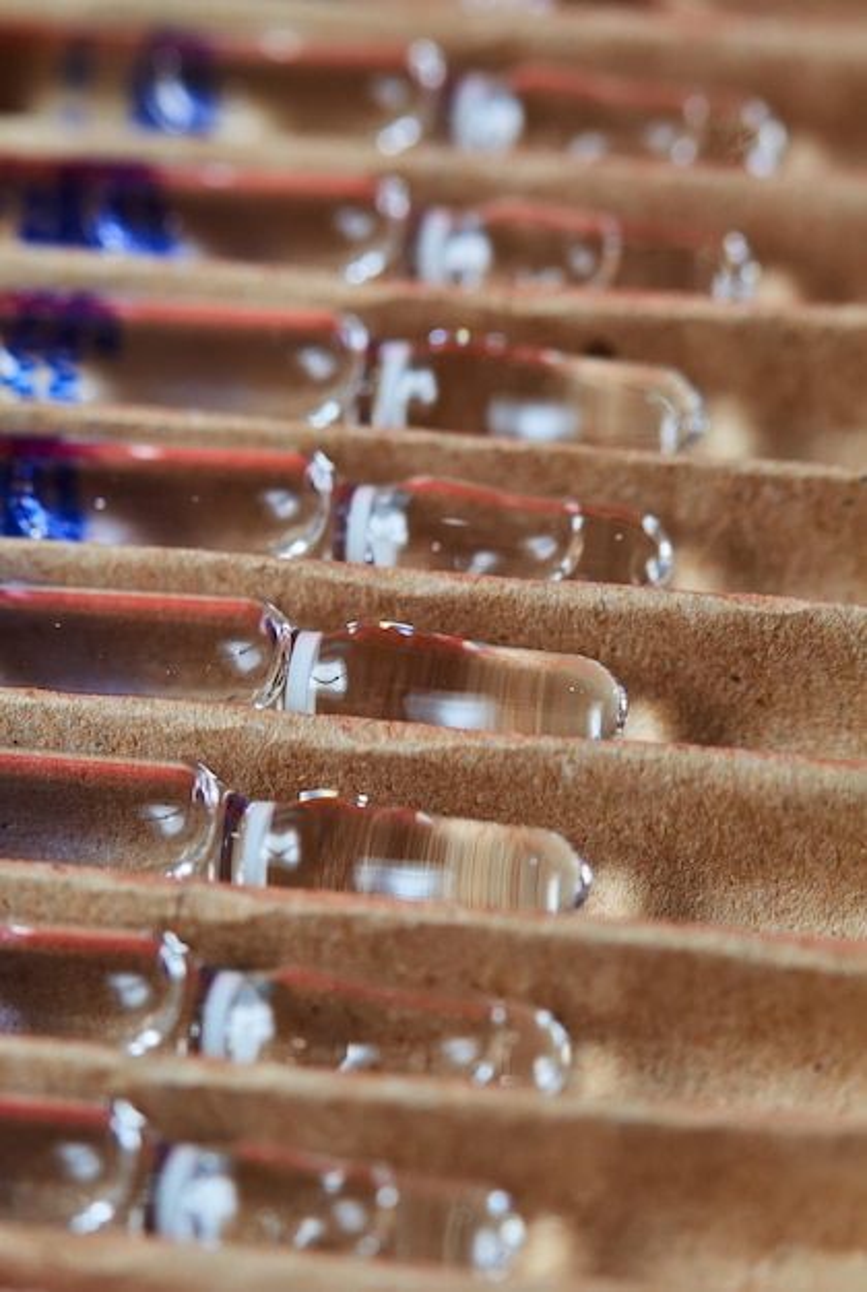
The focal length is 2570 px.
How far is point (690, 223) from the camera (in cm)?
18.3
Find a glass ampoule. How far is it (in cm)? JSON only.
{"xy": [574, 252], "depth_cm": 18.0}
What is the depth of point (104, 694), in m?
0.150
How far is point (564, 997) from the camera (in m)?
0.138
